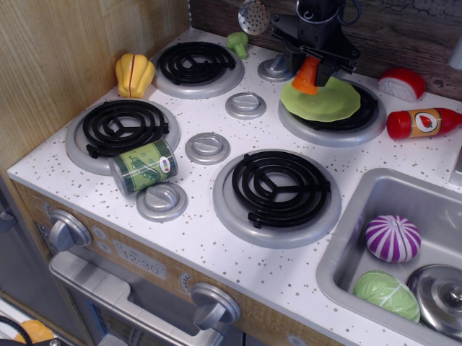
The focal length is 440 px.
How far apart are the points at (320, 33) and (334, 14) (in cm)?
2.4
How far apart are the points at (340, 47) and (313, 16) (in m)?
0.055
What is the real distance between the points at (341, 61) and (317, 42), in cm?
3.9
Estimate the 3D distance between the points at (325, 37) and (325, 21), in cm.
3.2
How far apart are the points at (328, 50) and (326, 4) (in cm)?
6.9
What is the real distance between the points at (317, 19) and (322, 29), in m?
0.014
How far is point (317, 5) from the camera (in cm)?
39.7
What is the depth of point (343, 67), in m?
0.469
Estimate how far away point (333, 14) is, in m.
0.413
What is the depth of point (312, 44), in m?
0.454
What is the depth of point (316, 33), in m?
0.435
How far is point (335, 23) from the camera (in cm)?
44.6
